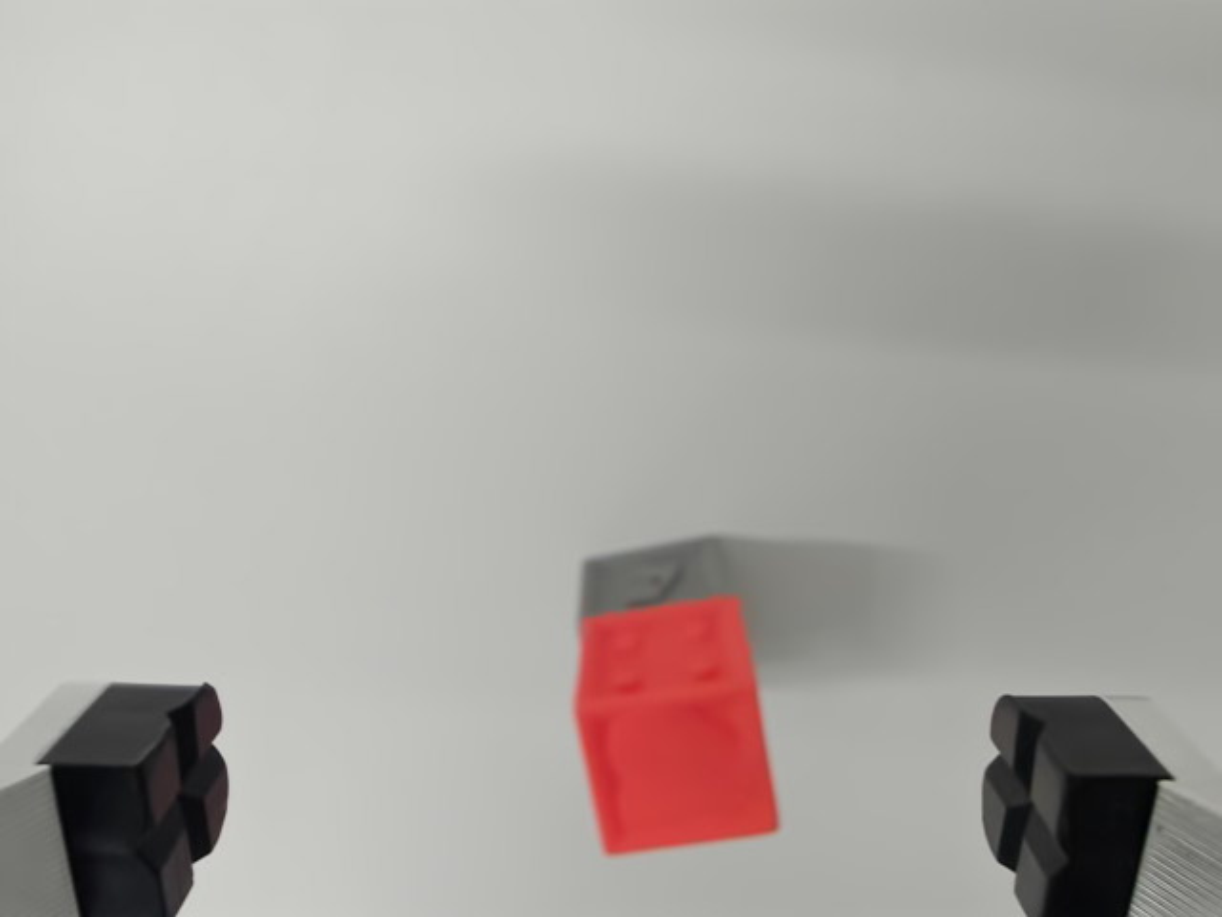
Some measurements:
the red cube at pixel <669, 702> length ... 7.4 cm
the red cube at pixel <669, 702>_width ... 5.2 cm
